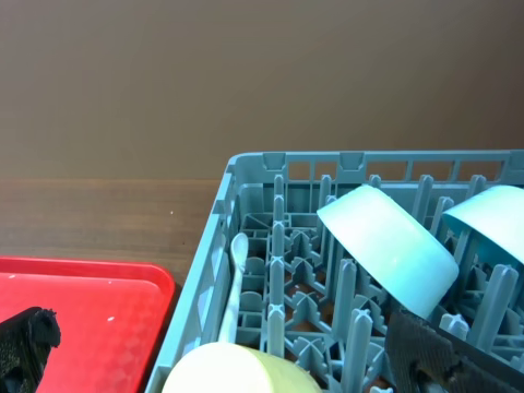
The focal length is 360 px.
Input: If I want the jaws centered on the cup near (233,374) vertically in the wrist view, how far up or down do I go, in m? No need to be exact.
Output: 0.07 m down
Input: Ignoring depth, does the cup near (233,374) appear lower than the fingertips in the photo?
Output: yes
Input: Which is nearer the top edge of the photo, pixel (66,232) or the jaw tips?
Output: pixel (66,232)
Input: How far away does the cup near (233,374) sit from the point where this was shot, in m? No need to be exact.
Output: 0.16 m
